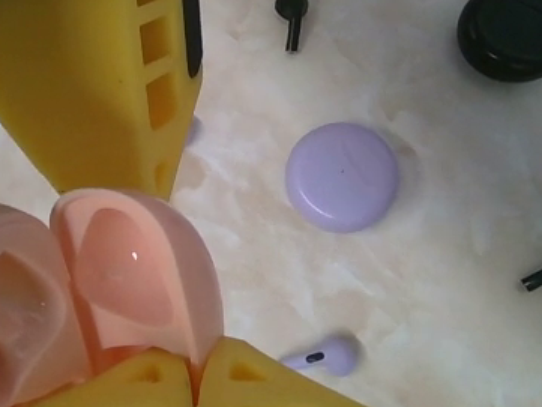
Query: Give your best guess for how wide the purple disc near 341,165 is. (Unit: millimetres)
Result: About 48 millimetres.
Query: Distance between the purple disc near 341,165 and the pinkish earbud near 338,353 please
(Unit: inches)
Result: About 3.1 inches.
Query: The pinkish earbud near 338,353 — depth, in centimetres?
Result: About 24.3 centimetres.
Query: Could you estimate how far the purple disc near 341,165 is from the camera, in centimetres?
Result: About 25.5 centimetres.
